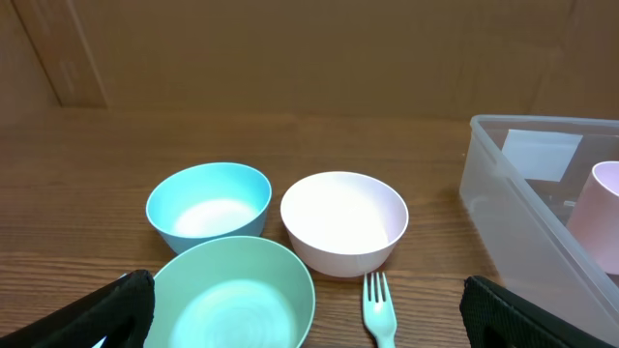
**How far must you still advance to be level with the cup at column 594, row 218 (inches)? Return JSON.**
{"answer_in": 6.2}

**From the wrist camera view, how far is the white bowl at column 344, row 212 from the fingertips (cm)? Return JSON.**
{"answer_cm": 25.2}

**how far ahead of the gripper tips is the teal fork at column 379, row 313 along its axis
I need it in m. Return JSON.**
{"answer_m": 0.102}

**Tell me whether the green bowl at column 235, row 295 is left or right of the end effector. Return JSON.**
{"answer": "left"}

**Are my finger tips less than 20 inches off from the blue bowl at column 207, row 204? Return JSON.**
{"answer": true}

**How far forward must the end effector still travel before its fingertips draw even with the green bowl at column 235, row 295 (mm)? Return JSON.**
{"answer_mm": 121}

